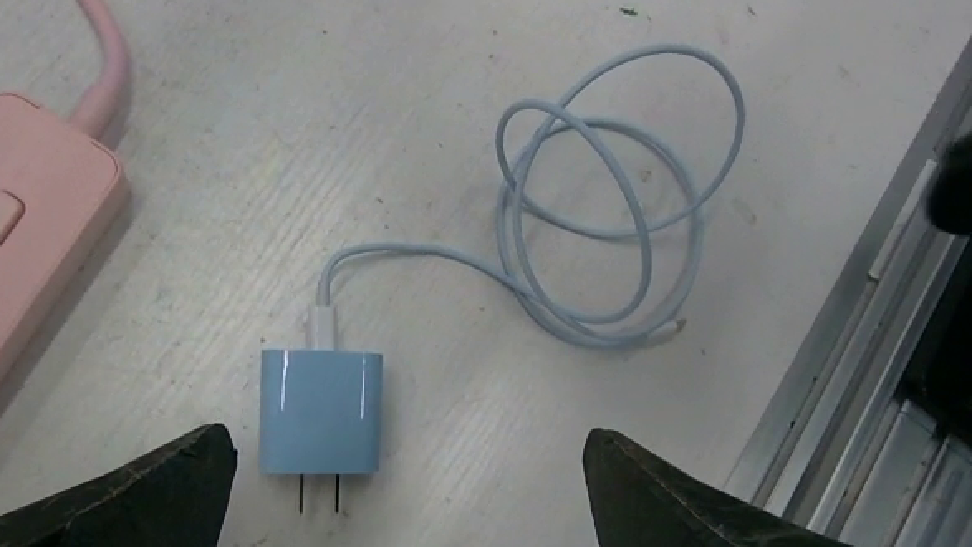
> Where is the charger @ column 322, row 393 left-right relative to the gripper fingers, and how far in m? No need to be exact.
0.03 left
> Relative to the gripper, is the pink power strip @ column 9, row 214 on the left? Return a boolean.
true
> Tell me the along-axis distance from the gripper's tips to the pink power strip @ column 9, row 214. Measure in m. No need to be exact. Number only.
0.08
> tcp to the charger @ column 322, row 393 along the approach axis, how far
Measure in m. No need to be exact. Number only.
0.05
